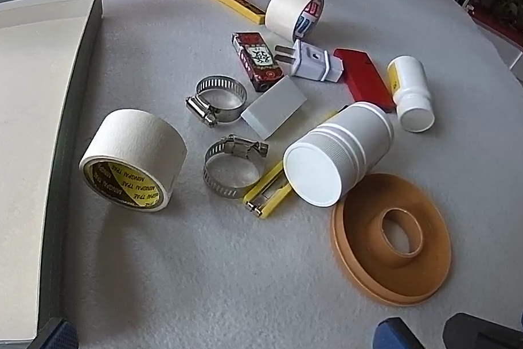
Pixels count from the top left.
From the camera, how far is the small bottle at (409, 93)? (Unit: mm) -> 235
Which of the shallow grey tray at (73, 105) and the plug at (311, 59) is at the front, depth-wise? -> shallow grey tray
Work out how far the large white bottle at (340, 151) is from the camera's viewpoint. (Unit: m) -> 0.168
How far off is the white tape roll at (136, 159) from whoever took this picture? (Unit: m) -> 0.148
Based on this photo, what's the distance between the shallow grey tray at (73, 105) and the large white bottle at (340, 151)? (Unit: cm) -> 15.6
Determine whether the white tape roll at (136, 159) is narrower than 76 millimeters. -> Yes.
